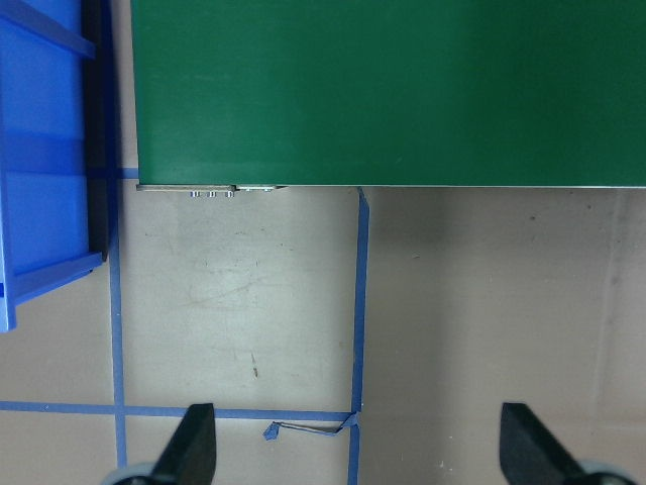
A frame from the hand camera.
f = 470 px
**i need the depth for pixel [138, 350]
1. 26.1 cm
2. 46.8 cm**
2

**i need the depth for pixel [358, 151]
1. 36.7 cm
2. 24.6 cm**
1

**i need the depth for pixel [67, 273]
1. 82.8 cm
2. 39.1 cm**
2

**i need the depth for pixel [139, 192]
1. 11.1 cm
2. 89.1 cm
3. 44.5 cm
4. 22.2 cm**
3

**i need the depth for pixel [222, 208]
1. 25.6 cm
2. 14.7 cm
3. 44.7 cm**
3

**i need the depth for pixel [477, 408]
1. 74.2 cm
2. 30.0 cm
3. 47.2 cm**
3

